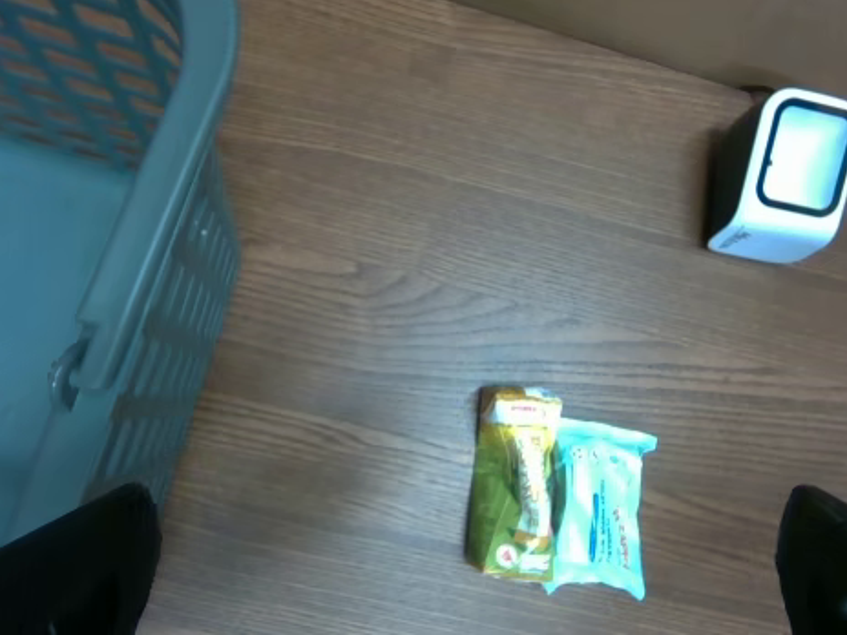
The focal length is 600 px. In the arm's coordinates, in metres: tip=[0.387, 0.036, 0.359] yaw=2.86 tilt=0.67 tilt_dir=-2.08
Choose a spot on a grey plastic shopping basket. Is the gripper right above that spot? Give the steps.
Grey plastic shopping basket: pixel (57, 252)
Spot straight below the gripper: (369, 442)
Gap right in the image ≈ -0.228 m
Gap up in the image ≈ 0.131 m
Image right, in the arm's axes = (cos(yaw), sin(yaw)) = (cos(2.86), sin(2.86)) = (-0.961, 0.278)
Image up, in the arm's axes = (-sin(yaw), cos(yaw)) = (-0.278, -0.961)
Move = gap right * image right + gap up * image up = -0.228 * (-0.961, 0.278) + 0.131 * (-0.278, -0.961) = (0.183, -0.189) m
New position = tip + move = (0.387, 0.036) + (0.183, -0.189) = (0.570, -0.153) m
Distance to move = sqrt(0.183^2 + (-0.189)^2) = 0.263 m
Lined up (within 0.02 m)? 0.263 >= 0.02, so no
